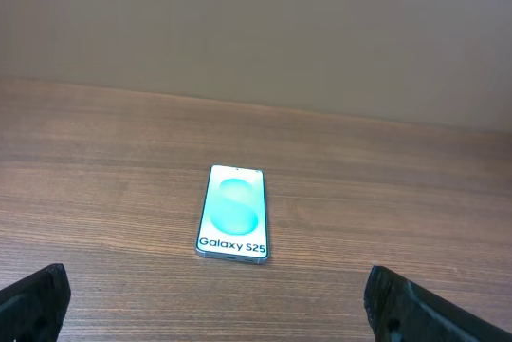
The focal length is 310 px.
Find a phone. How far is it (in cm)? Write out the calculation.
Pixel: (233, 227)
Edges: (202, 209), (266, 217)
Apparent size = √((266 - 202)² + (217 - 209)²) = 64 px
Actual size ≈ 6.9 cm
Distance from the camera = focal length · actual size / apparent size = 310 · 6.9 / 64 = 33.4 cm
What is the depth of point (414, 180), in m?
0.45
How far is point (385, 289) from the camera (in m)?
0.09
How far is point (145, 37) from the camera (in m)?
0.54
